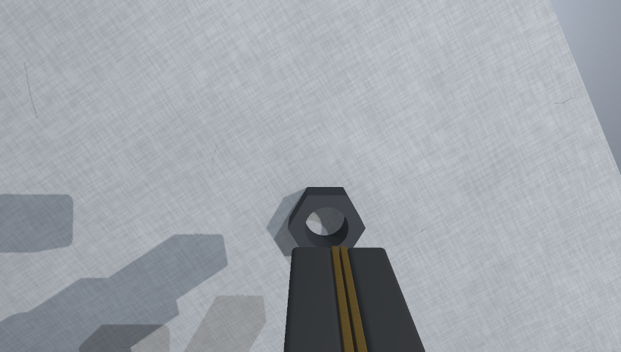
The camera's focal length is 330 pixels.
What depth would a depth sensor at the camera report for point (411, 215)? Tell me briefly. Point (411, 215) sits about 8 in away.
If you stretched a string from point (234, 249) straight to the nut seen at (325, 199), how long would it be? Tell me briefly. It comes to 3 in.
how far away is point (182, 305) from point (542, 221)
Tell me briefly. About 9 in apart.
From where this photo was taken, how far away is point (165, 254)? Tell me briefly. It's 8 in away.
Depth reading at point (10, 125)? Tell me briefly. Maybe 8 in.
